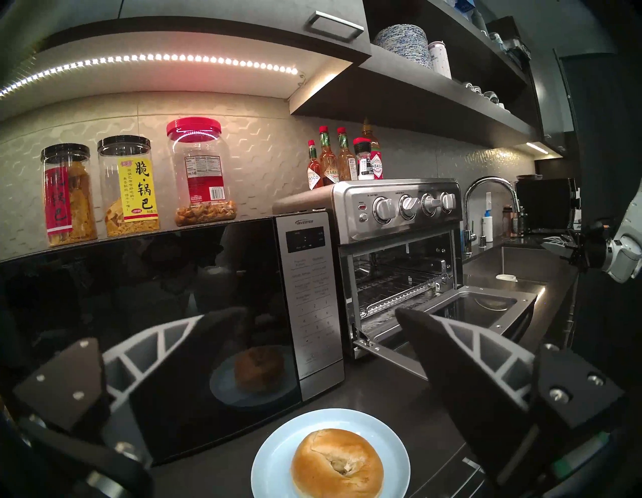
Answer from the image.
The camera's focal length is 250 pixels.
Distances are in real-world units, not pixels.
measured distance the point at (536,309) to the point at (270,340)	67.1 centimetres
straight-line distance the point at (272,139) to the point at (546,185)	172.1 centimetres
shallower of the point at (214,92) and the point at (546,185)	the point at (214,92)
